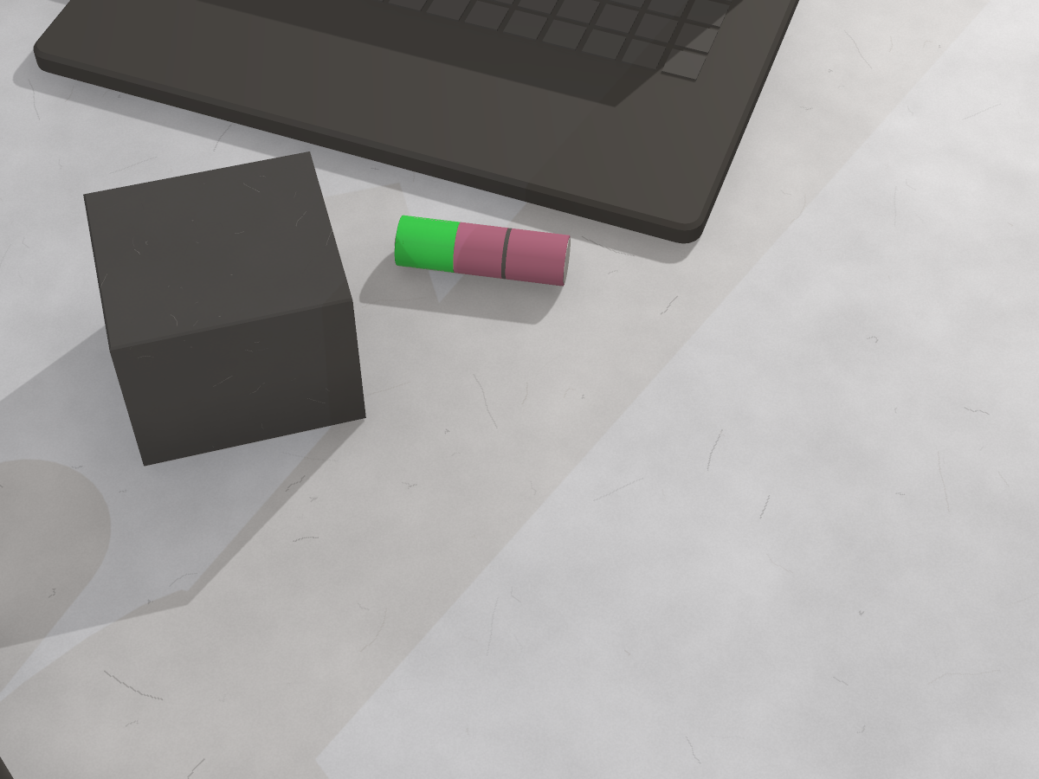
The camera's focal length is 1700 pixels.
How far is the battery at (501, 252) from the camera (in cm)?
69.0
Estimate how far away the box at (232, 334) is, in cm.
63.9
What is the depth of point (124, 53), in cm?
77.0
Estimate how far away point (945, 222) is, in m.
0.724
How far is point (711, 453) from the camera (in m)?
0.650
